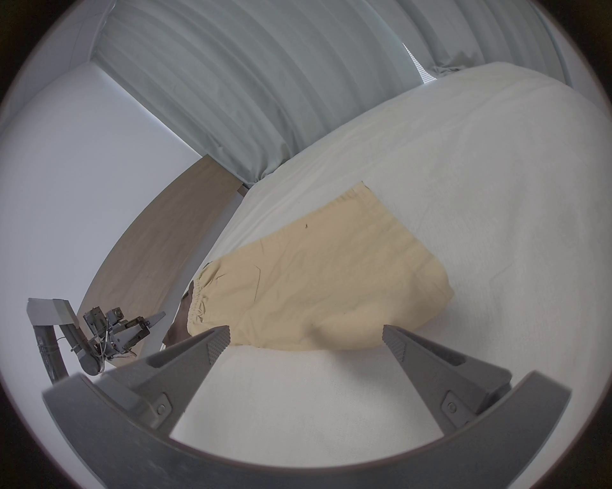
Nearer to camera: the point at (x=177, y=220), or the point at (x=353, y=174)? the point at (x=353, y=174)
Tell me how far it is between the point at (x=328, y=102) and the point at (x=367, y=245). 38.5 in
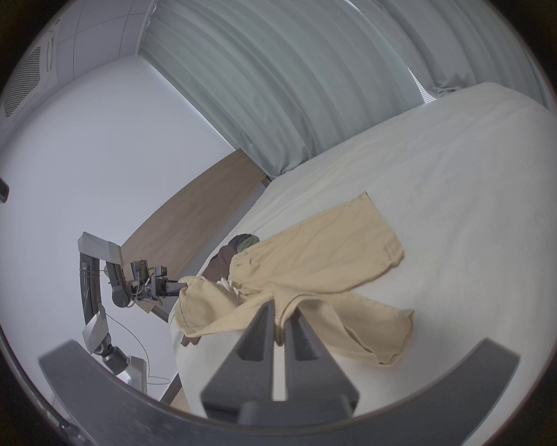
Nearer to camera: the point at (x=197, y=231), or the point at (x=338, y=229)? the point at (x=338, y=229)
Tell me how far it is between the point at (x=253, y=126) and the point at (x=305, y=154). 20.6 in
